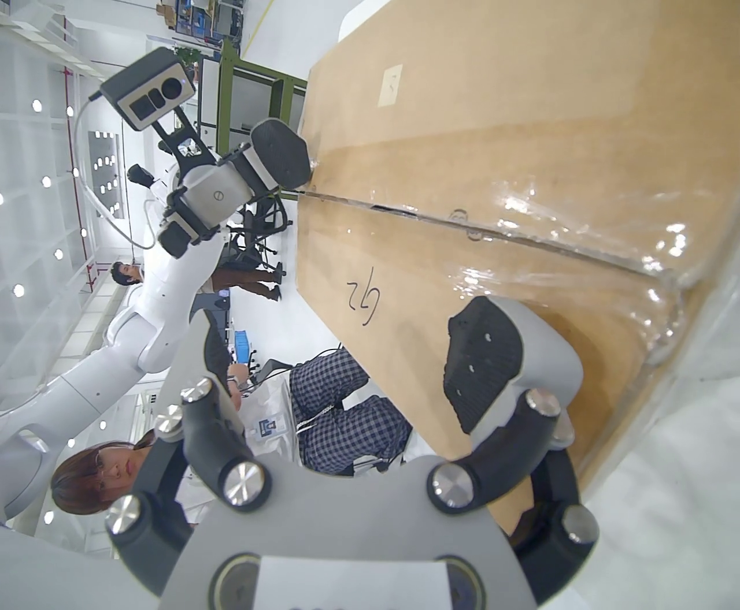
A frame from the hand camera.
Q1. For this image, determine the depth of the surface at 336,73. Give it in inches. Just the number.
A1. 8.5

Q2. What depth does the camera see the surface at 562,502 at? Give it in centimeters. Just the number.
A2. 6.1

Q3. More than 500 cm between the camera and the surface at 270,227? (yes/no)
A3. No

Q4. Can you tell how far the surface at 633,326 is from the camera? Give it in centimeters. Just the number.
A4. 6.9

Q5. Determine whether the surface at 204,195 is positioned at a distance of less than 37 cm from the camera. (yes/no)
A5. Yes

